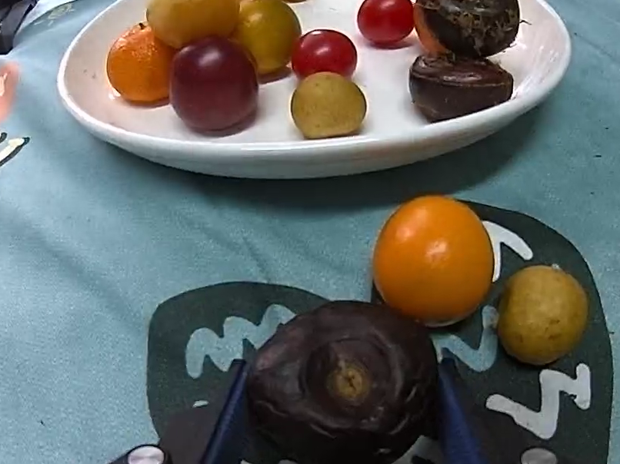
Input: Next, the distance between the dark plum @ (212,85) and the small yellow-brown fruit @ (542,313).
Output: Somewhere around 13.7cm.
Input: Ignore everything else; how wide is the orange fruit @ (433,257)?
Output: About 3.3cm, judging by the image.
Input: How far back from the lens is the dark plum @ (212,85)?
Output: The dark plum @ (212,85) sits about 16.5cm away.
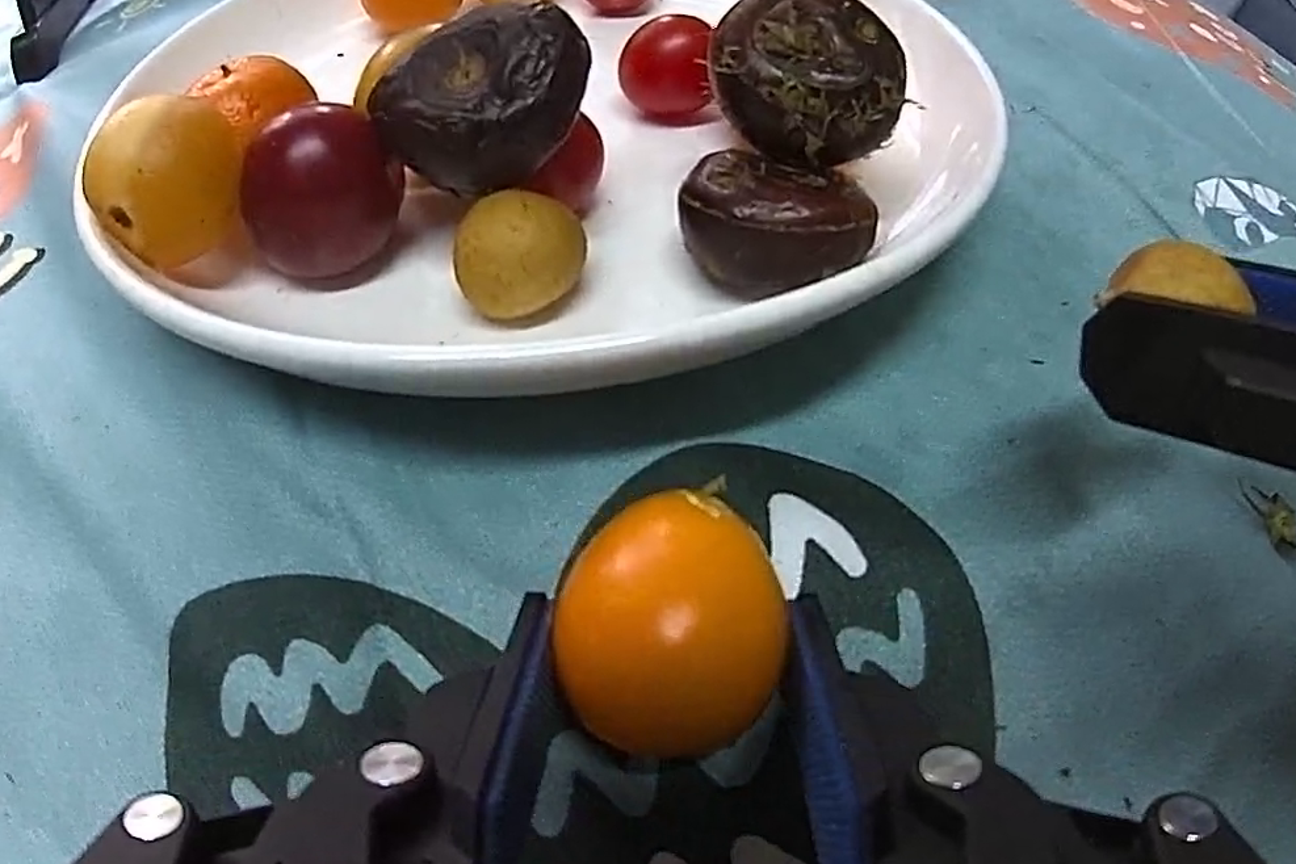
Input: Ignore everything else; how wide is the smooth orange round fruit @ (671,642)?
Output: About 3.3cm, judging by the image.
Input: How far back from the lens is the smooth orange round fruit @ (671,642)?
Output: The smooth orange round fruit @ (671,642) sits about 10.1cm away.
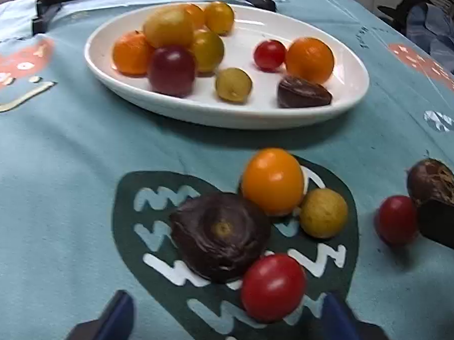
Input: Ignore everything else; how wide is the red tomato @ (272,288)?
Output: About 3.1cm, judging by the image.
Input: How far back from the lens is the orange fruit @ (272,180)?
Output: The orange fruit @ (272,180) sits about 15.3cm away.
